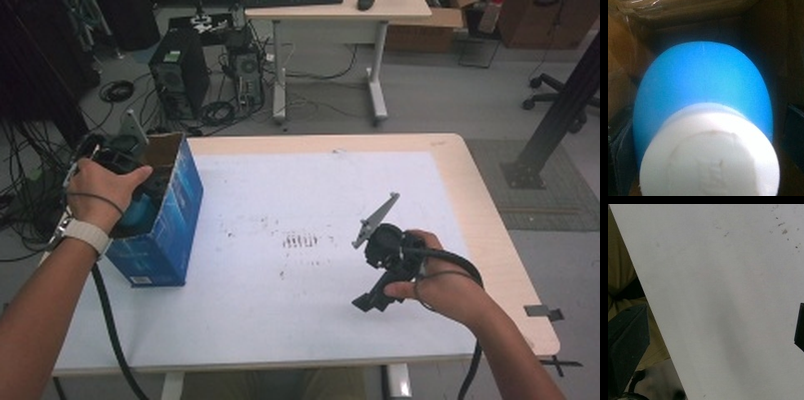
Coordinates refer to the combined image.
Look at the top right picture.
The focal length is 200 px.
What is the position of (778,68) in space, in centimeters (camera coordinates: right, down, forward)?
(4.7, -1.9, 13.3)

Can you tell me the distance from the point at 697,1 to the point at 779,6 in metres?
0.05

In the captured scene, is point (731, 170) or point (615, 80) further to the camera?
point (615, 80)

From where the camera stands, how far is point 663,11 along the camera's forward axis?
0.15 m

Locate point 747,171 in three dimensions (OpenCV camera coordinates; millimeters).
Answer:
(11, 20, 54)

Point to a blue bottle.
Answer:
(703,87)

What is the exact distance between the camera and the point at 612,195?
0.214 ft

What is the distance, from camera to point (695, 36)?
21.9 centimetres

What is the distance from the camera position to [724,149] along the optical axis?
5.3cm

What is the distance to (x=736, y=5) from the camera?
16.3 centimetres

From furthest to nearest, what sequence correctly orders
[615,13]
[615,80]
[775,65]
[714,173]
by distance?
[775,65], [615,13], [615,80], [714,173]

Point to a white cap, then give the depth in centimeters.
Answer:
[710,166], 5.3 centimeters

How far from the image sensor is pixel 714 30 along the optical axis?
8.58 inches

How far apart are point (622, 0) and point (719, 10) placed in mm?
90

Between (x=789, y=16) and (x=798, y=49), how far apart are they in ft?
0.07

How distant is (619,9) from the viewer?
0.11 meters

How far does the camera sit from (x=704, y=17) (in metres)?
0.19

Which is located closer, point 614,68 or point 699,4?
point 614,68

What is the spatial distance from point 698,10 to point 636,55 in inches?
2.57
